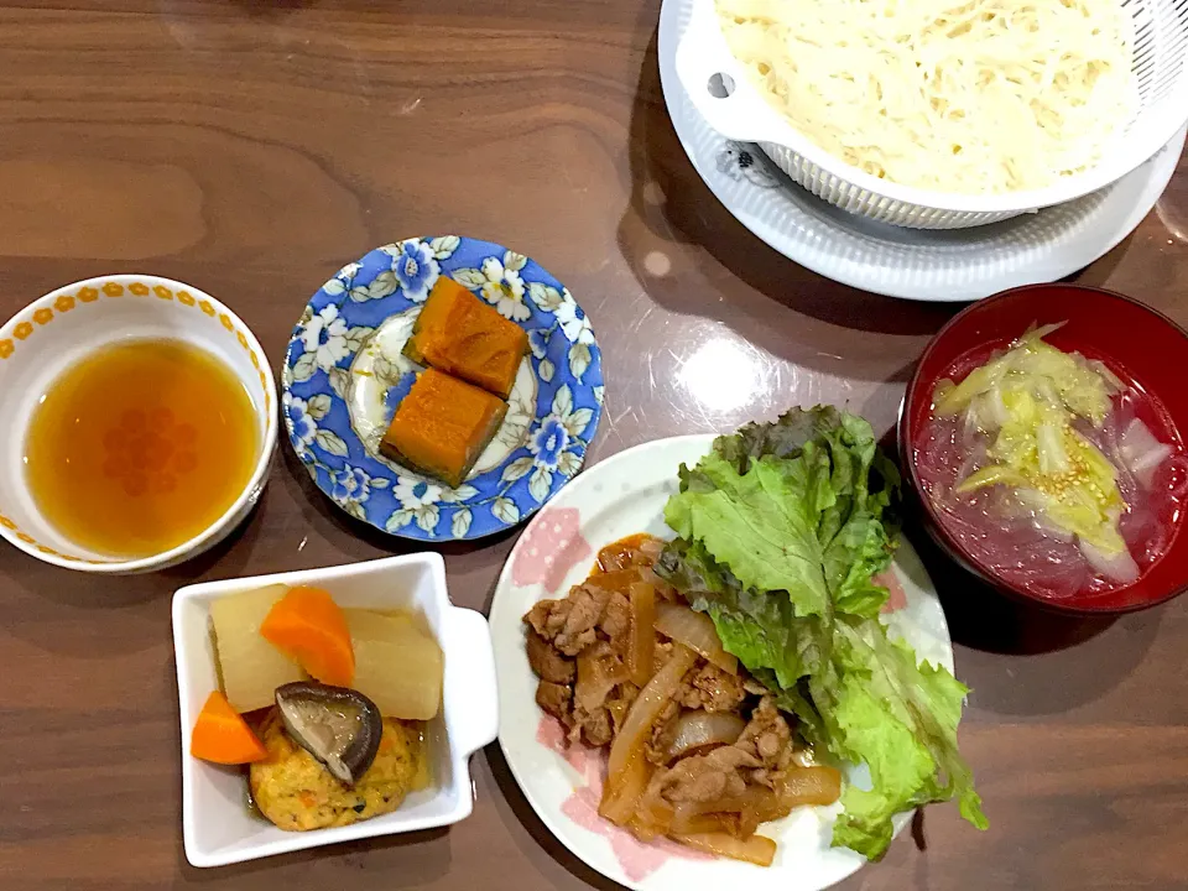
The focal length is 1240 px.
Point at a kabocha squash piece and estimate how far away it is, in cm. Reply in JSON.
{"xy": [442, 427], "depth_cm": 55.9}
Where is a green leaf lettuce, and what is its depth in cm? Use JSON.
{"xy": [821, 606], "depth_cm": 52.1}
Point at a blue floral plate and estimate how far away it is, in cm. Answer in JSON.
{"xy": [378, 376], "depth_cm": 59.1}
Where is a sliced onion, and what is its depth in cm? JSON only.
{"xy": [647, 710], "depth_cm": 54.6}
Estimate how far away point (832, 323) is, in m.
0.61
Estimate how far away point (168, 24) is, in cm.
63.3
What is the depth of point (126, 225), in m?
0.60
